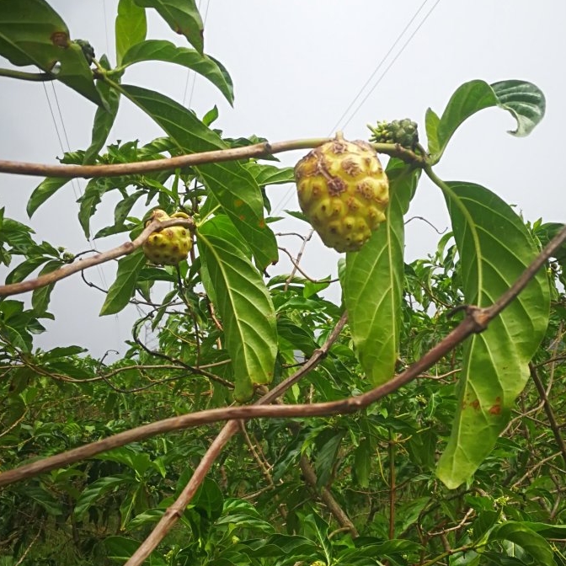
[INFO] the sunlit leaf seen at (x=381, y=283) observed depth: 47 centimetres
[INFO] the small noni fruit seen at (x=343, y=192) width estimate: 7 centimetres
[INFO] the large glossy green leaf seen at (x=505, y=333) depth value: 43 centimetres
